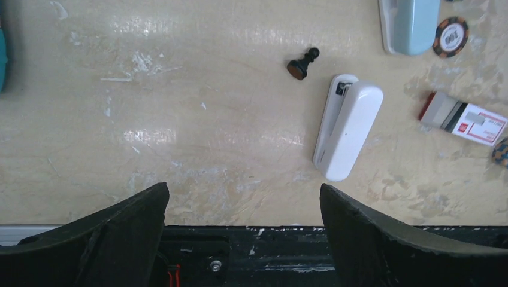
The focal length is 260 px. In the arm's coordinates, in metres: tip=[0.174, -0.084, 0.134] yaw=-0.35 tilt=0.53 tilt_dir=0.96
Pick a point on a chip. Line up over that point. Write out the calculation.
Chip: at (452, 31)
Spot straight below the gripper: (230, 129)
Offset right in the picture ≈ 0.232 m
Offset up in the picture ≈ 0.101 m
Picture right, in the arm's axes = (cos(yaw), sin(yaw)) = (cos(-0.35), sin(-0.35)) = (0.939, -0.343)
Picture up, in the arm's axes = (-sin(yaw), cos(yaw)) = (0.343, 0.939)
Move = offset right × picture right + offset up × picture up = 0.232 × (0.939, -0.343) + 0.101 × (0.343, 0.939) = (0.252, 0.015) m
Target = tip + move = (0.174, -0.084) + (0.252, 0.015) = (0.426, -0.069) m
Distance to move = √(0.252² + 0.015²) = 0.252 m
Lined up before the move (within 0.02 m)? 0.252 ≥ 0.02, so no
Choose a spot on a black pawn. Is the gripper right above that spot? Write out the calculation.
Black pawn: at (299, 65)
Spot straight below the gripper: (230, 129)
Offset right in the picture ≈ 0.063 m
Offset up in the picture ≈ 0.064 m
Picture right, in the arm's axes = (cos(yaw), sin(yaw)) = (cos(-0.35), sin(-0.35)) = (0.939, -0.343)
Picture up, in the arm's axes = (-sin(yaw), cos(yaw)) = (0.343, 0.939)
Move = offset right × picture right + offset up × picture up = 0.063 × (0.939, -0.343) + 0.064 × (0.343, 0.939) = (0.081, 0.038) m
Target = tip + move = (0.174, -0.084) + (0.081, 0.038) = (0.255, -0.046) m
Distance to move = √(0.081² + 0.038²) = 0.089 m
Lined up (within 0.02 m)? 0.089 ≥ 0.02, so no
